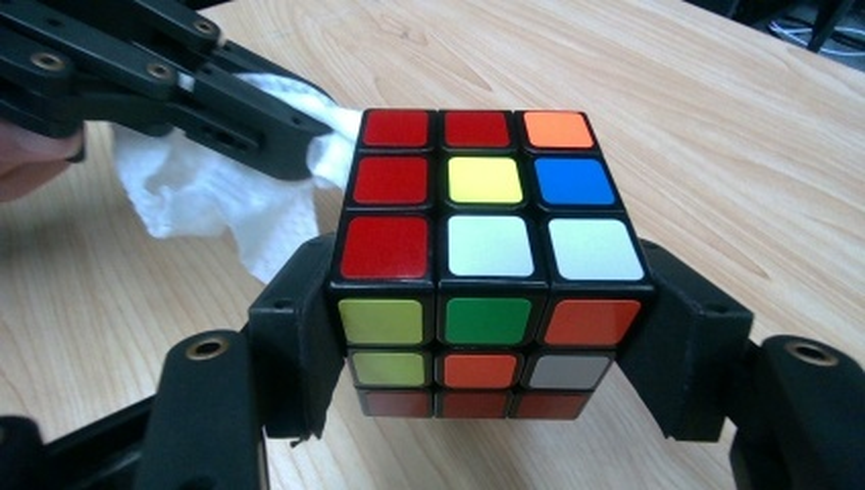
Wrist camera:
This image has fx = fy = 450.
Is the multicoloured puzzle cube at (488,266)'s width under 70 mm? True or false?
True
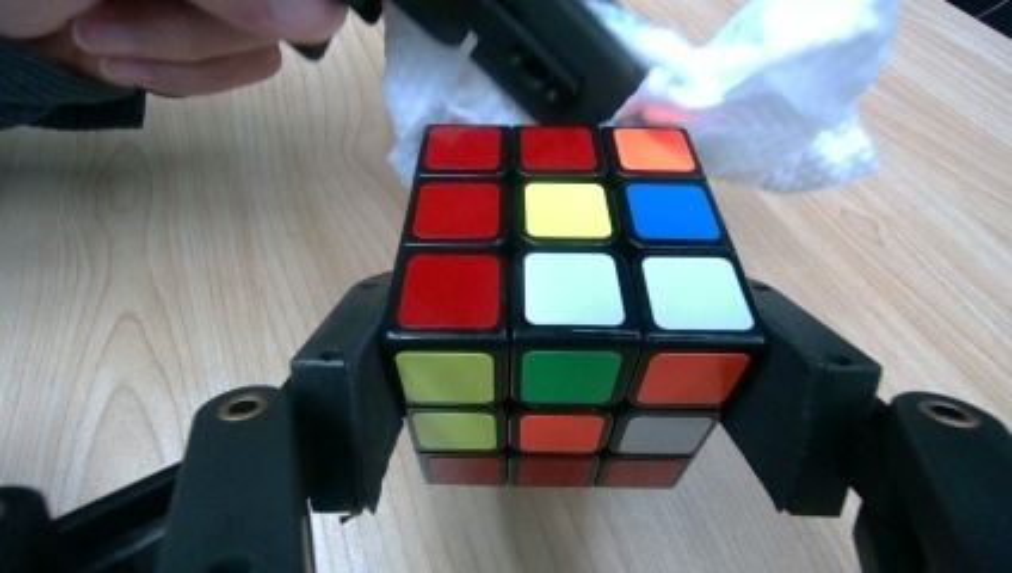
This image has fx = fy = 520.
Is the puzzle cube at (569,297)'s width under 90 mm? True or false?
True
